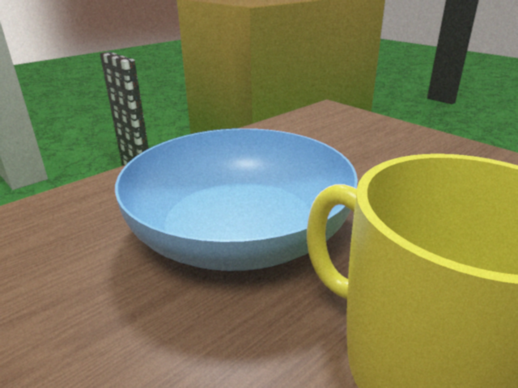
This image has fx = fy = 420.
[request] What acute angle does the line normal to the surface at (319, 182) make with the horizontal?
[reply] 43 degrees
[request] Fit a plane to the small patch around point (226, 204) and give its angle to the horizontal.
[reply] 0 degrees
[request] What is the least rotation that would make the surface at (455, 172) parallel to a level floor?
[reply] 90 degrees
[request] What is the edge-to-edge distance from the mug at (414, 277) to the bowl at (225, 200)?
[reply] 0.3 inches
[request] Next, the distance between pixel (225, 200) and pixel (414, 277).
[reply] 8.5 inches
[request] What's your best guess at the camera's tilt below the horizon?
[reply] 30 degrees
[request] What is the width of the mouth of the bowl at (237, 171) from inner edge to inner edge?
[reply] 6.4 inches
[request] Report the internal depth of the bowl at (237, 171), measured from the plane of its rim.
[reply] 1.6 inches
